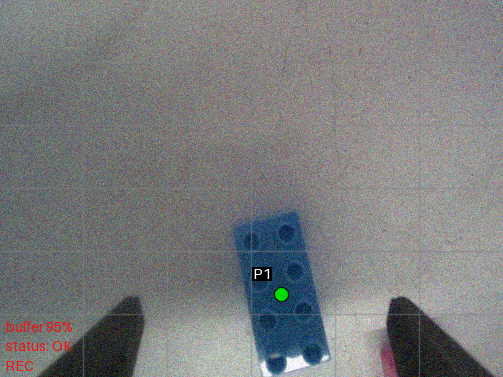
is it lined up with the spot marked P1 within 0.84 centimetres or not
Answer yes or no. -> no
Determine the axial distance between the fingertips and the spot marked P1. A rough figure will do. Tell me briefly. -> It's 2 centimetres.
